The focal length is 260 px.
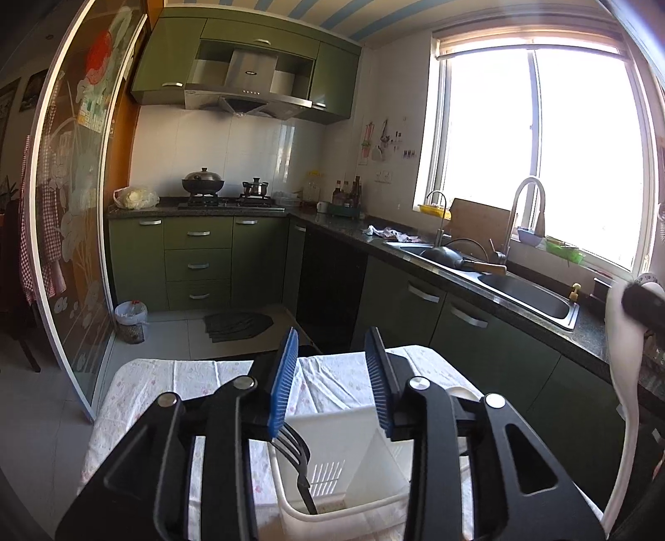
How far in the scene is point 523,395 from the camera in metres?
0.472

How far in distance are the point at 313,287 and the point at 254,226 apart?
59.5cm

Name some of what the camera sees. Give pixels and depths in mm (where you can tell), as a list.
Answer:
- black fork [293, 453]
- sink [528, 291]: 801 mm
- white utensil holder [357, 490]

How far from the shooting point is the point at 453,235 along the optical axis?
3.942 ft

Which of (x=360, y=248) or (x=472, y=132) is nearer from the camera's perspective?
(x=360, y=248)

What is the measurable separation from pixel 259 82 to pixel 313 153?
35.29 inches

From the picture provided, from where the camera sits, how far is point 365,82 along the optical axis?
1.698 m

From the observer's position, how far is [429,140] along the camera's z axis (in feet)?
4.598

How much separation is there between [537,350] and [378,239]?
2.751ft

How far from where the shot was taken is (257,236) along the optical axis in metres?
1.684

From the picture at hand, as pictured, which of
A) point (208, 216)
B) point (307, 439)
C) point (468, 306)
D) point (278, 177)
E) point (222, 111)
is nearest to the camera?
point (307, 439)

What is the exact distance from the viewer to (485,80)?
0.998 metres

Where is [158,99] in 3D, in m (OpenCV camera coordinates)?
(-1.285, -1.293, 1.254)

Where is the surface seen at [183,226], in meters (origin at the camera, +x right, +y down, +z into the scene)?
(-0.924, -0.292, 1.401)

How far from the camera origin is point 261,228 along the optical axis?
168.0 cm

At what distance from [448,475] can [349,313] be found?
1158 mm

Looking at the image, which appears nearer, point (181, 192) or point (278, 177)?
point (181, 192)

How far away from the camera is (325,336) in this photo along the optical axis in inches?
55.42
